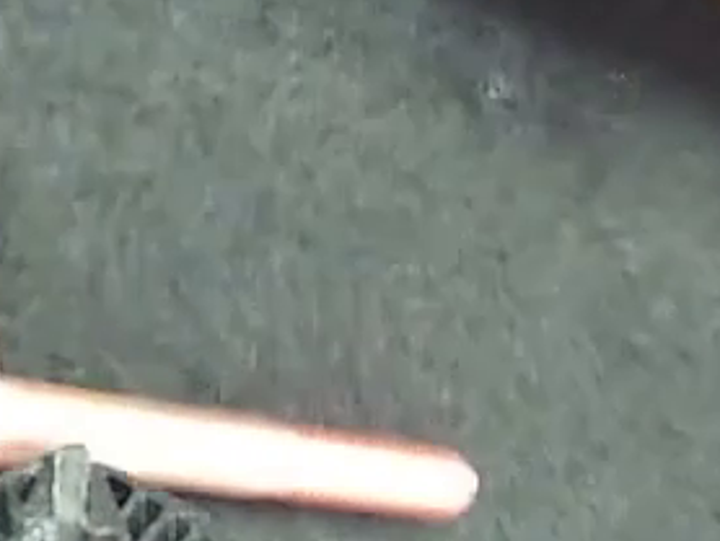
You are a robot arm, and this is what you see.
The bolt @ (174, 451) lies at roughly thirteen centimetres from the camera.
The point at (578, 433) is at a depth of sixteen centimetres.
Looking through the camera, the point at (697, 130) is about sixteen centimetres away.
The point at (358, 179) has a depth from the camera of fourteen centimetres.
Judging by eye, the point at (490, 169) is fourteen centimetres from the camera.
A string stretched from the point at (312, 361) to the bolt @ (174, 451) would measure two centimetres.
